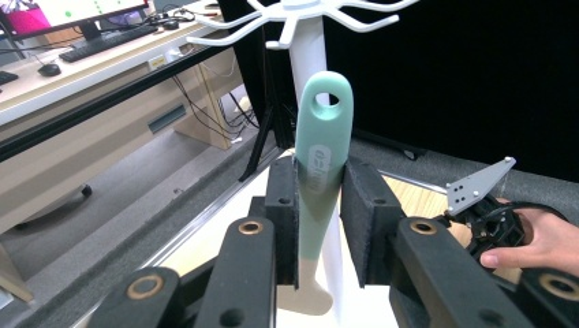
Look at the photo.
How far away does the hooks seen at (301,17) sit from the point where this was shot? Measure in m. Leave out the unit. 0.14
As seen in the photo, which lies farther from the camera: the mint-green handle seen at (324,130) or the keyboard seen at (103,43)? keyboard
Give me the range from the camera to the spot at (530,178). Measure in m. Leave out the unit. 1.28
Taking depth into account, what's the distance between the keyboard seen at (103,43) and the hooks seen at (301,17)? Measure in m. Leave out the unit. 1.59
